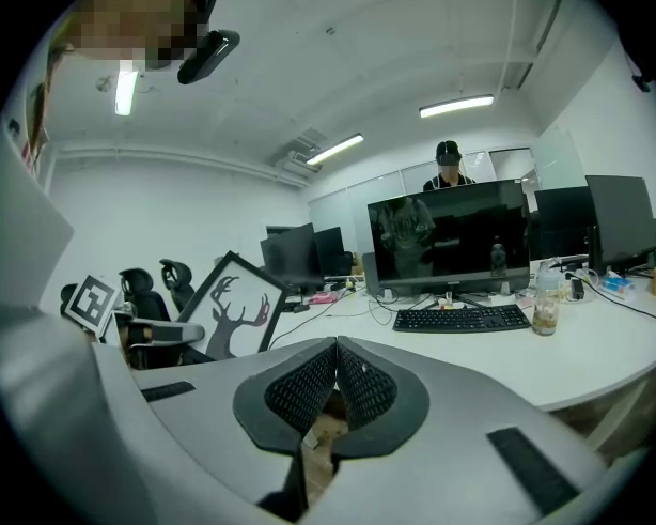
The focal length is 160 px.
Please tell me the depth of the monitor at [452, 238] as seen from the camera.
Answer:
Roughly 1.6 feet.
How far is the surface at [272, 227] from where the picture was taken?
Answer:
Roughly 11.7 feet.
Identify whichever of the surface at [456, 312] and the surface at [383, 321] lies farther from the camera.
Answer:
The surface at [383, 321].
